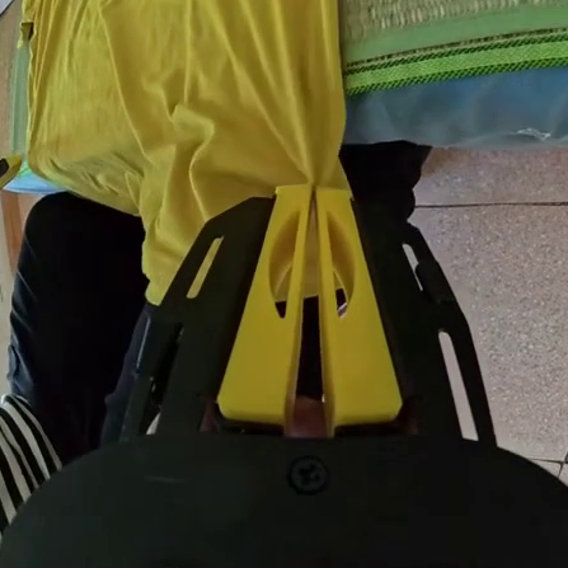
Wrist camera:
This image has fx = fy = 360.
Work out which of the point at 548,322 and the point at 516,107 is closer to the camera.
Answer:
the point at 516,107
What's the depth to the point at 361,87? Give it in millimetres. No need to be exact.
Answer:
roughly 180 mm
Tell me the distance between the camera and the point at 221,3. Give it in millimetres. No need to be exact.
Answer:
roughly 208 mm
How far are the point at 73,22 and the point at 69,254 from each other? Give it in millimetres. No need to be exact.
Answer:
roughly 369 mm
